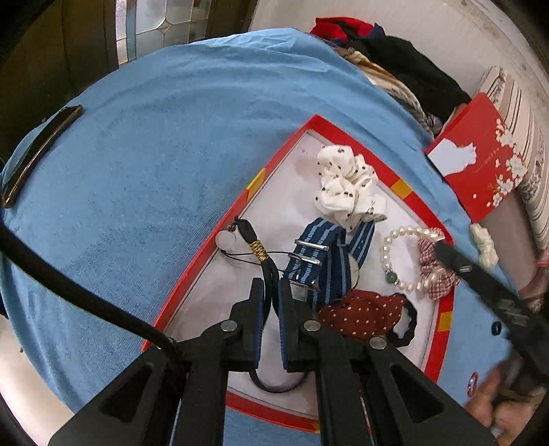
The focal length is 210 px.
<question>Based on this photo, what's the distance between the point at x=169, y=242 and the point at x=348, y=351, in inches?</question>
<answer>5.1 inches.</answer>
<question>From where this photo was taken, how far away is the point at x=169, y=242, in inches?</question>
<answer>5.4 inches.</answer>
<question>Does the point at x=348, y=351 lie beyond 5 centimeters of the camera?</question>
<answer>Yes.</answer>
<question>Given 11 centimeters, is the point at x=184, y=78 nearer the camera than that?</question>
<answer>No.</answer>
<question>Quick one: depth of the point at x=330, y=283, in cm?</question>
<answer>13.8 centimeters.</answer>
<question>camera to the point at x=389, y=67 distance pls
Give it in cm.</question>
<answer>38.1 centimeters.</answer>
